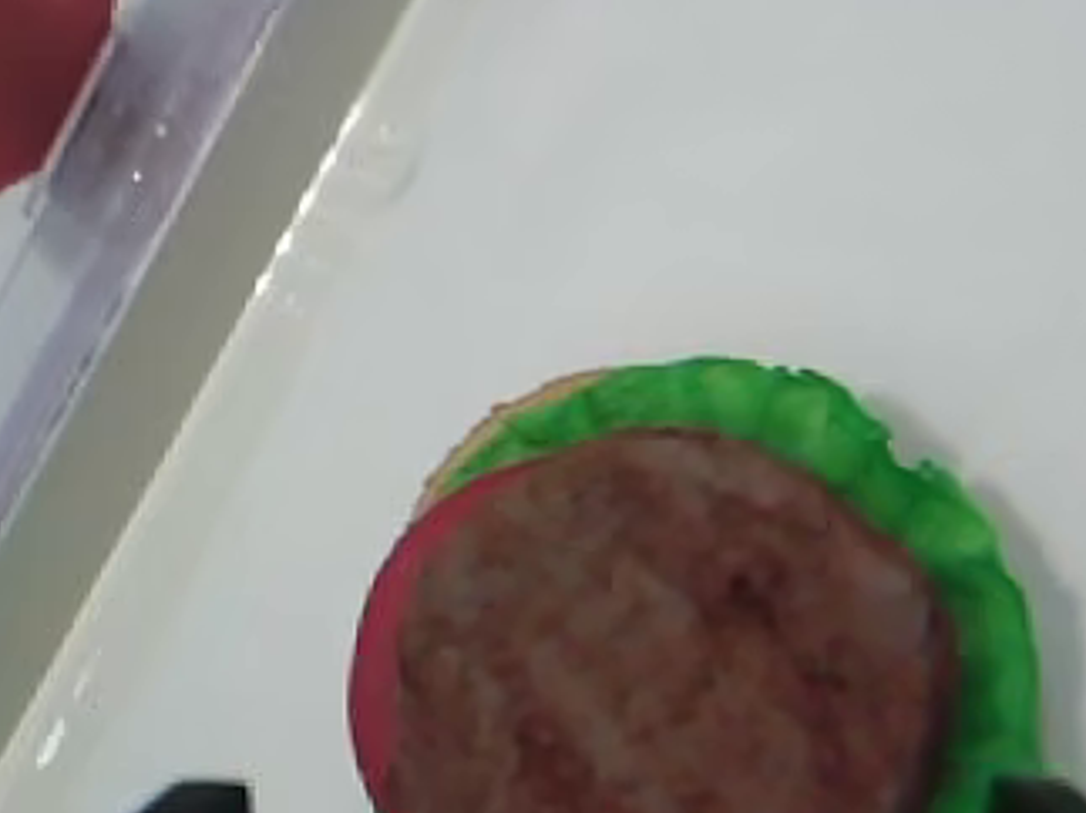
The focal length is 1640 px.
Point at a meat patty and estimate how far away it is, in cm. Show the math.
Position in the image: (674, 670)
Opposite edges: (398, 646), (934, 777)
Size in the image = sqrt((934 - 398)^2 + (777 - 646)^2) = 552 px
Physical size ≈ 8.7 cm
Distance from the camera = focal length * physical size / size in the image = 1640 * 8.7 / 552 = 25.8 cm
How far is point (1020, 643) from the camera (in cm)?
25.1
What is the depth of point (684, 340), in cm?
29.6
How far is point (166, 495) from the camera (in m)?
0.336
